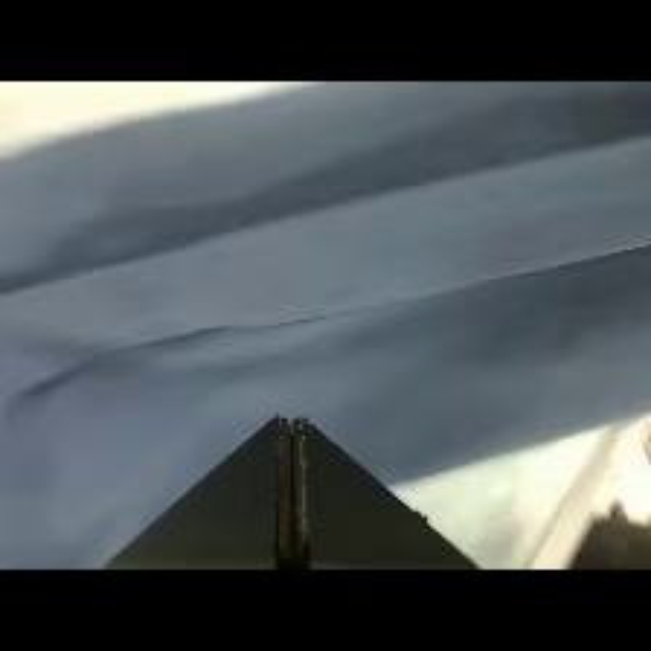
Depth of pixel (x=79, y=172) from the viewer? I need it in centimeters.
Its depth is about 26.3 centimeters.
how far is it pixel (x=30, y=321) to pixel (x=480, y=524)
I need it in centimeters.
That's roughly 30.5 centimeters.
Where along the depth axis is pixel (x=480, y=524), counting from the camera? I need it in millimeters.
It's roughly 438 millimeters from the lens.
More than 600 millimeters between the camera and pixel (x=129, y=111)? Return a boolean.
False
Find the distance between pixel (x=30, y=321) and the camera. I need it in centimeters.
The depth is 25.5 centimeters.
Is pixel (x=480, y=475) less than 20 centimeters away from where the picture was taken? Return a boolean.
False
